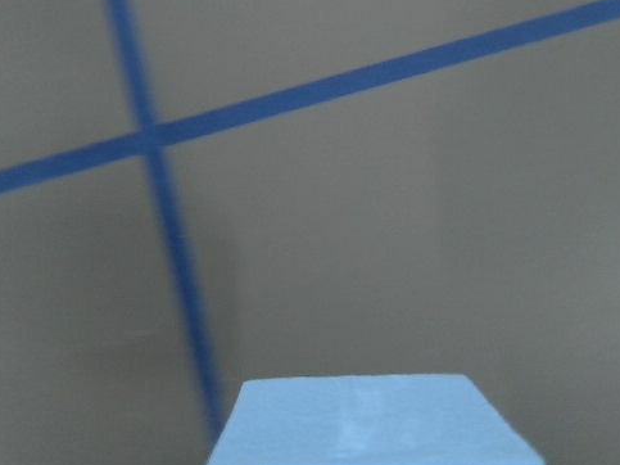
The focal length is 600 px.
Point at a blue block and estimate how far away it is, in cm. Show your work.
Position in the image: (352, 434)
Opposite edges: (222, 434), (516, 434)
Span in the image = 516 − 222 = 294 px
Actual span ≈ 6.0 cm
Distance from the camera = focal length × actual span ÷ span in the image = 600 × 6.0 ÷ 294 = 12.2 cm
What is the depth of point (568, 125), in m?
0.27
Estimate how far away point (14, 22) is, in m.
0.26
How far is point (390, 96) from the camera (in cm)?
26.4
